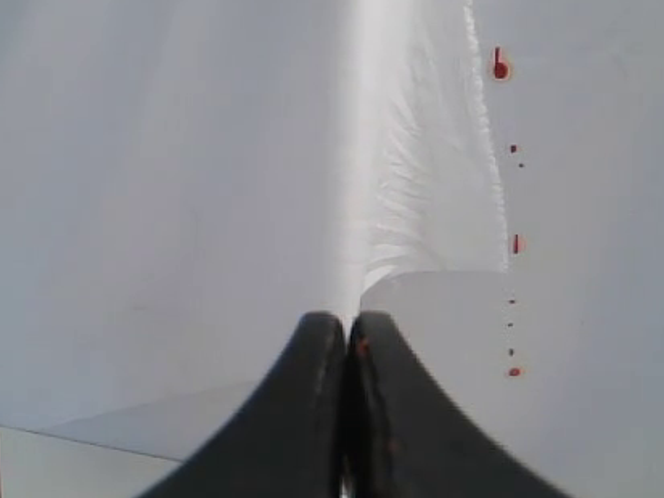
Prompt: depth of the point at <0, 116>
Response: 28.5 inches

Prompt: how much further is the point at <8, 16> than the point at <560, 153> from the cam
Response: 4.0 inches

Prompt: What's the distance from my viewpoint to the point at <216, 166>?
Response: 26.1 inches

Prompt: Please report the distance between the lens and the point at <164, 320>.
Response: 28.7 inches

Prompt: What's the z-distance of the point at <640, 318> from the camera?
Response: 23.7 inches

